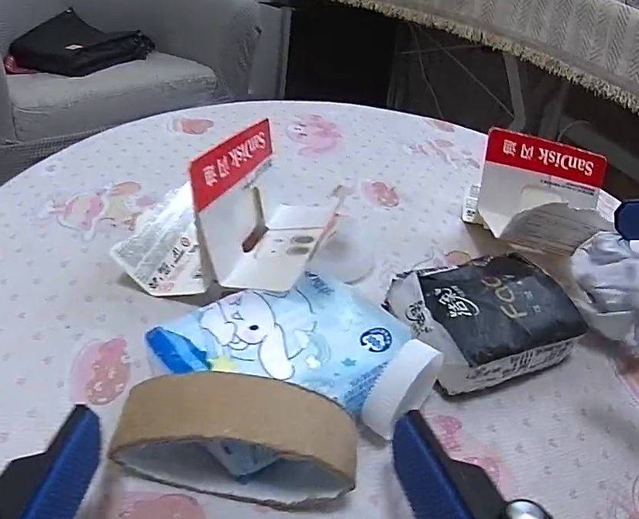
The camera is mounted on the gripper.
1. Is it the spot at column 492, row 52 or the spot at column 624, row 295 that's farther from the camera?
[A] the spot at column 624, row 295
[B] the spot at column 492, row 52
[B]
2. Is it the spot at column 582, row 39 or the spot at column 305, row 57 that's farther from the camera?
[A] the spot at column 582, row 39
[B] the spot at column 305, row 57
[B]
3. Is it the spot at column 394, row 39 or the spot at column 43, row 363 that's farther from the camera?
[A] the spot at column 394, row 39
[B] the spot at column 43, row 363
[A]
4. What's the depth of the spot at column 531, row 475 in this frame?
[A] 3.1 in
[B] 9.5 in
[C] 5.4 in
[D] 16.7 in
[C]
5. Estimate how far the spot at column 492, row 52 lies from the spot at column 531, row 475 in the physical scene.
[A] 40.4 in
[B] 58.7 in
[B]
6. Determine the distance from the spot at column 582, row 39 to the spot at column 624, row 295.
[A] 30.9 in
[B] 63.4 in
[A]
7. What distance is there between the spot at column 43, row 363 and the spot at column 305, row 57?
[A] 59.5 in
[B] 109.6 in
[A]
